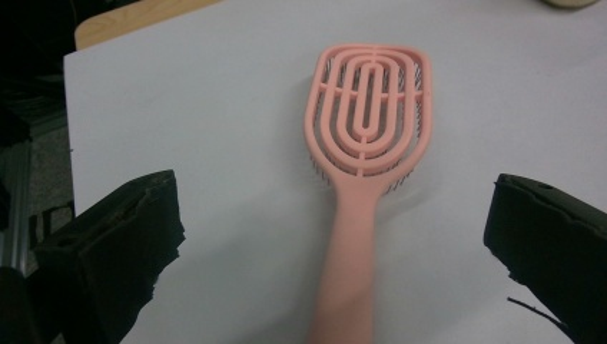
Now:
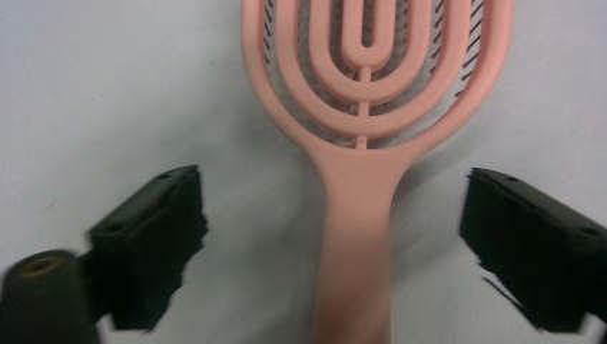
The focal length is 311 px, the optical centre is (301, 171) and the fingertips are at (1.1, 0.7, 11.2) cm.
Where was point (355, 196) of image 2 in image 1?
[354, 201]
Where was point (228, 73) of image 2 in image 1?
[284, 147]
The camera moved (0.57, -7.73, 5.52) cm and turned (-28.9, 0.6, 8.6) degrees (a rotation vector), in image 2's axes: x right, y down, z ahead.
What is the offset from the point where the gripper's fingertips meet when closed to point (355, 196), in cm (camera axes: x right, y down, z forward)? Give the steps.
Match in image 1: (354, 201)
Lens distortion: small
With the camera's turn undone = (354, 201) rotated by (28.9, -0.6, -8.6) degrees = (347, 28)
Parallax in y = 28 - 196 = -168 px
Pixels from centre = 28 - 171 = -143 px
Depth = (focal length × move down - pixels from centre × move ahead) / parallax = (311 × (-7.73) - (-143) × 5.52) / (-168) = (-2404.03 - (-789.36)) / (-168) = -1614.67 / (-168) = 9.6 cm
Right of the camera = (x - centre x) × depth / focal length = (355 - 301) × 9.6 / 311 = 1.7 cm
Down from the camera = (y - centre y) × depth / focal length = (196 - 171) × 9.6 / 311 = 0.8 cm
From the fingertips = (right, down, depth) - fingertips = (1.7, 0.8, 9.6) - (1.1, 0.7, 11.2) = (0.6, 0.1, -1.6) cm
Between the fingers? yes
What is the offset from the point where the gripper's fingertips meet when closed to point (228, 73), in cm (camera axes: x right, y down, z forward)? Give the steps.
Match in image 1: (284, 147)
Lens distortion: small
With the camera's turn undone = (284, 147) rotated by (28.9, -0.6, -8.6) degrees = (260, -29)
Parallax in y = -29 - 73 = -102 px
Pixels from centre = -29 - 171 = -200 px
Depth = (focal length × move down - pixels from centre × move ahead) / parallax = (311 × (-7.73) - (-200) × 5.52) / (-102) = (-2404.03 - (-1104)) / (-102) = -1300.03 / (-102) = 12.7 cm
Right of the camera = (x - centre x) × depth / focal length = (228 - 301) × 12.7 / 311 = -3.0 cm
Down from the camera = (y - centre y) × depth / focal length = (73 - 171) × 12.7 / 311 = -4.0 cm
From the fingertips = (right, down, depth) - fingertips = (-3.0, -4.0, 12.7) - (1.1, 0.7, 11.2) = (-4.1, -4.7, 1.5) cm
Between the fingers? no
